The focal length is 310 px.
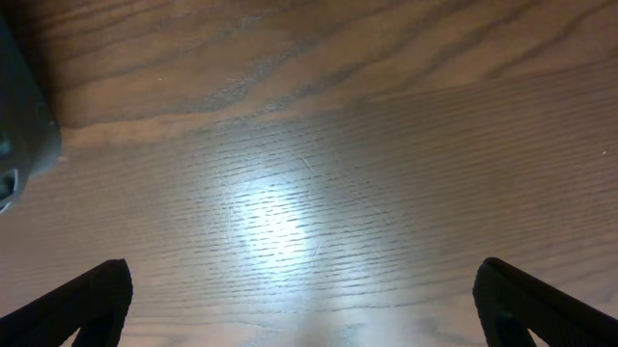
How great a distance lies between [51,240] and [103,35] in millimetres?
178

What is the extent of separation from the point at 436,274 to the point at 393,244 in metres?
0.04

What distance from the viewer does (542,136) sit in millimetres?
190

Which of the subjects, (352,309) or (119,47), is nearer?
(119,47)

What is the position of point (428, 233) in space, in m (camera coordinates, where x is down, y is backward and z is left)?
(0.044, -0.223, -0.087)

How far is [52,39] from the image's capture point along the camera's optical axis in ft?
0.64

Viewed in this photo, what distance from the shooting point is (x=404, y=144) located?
200 mm

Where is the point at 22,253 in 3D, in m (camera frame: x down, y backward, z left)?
(0.070, -0.265, 0.242)

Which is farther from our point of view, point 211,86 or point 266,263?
point 266,263

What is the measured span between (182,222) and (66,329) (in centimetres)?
17.5

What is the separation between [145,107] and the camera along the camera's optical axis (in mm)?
206

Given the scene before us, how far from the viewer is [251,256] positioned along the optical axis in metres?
0.24

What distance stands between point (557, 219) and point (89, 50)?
32.6cm

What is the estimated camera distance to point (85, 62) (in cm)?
19.9

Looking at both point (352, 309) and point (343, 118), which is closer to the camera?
point (343, 118)

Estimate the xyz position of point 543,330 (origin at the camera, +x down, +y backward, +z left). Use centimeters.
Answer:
(3.4, -6.7, -5.1)

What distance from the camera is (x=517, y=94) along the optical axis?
18.3 cm

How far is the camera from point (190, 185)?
226 millimetres

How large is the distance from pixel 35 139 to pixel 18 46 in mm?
61

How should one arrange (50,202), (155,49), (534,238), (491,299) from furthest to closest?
(50,202), (534,238), (155,49), (491,299)

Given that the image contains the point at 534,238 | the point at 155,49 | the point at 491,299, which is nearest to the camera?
the point at 491,299

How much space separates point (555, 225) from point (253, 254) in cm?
21.6

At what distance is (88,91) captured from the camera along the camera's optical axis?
0.675ft
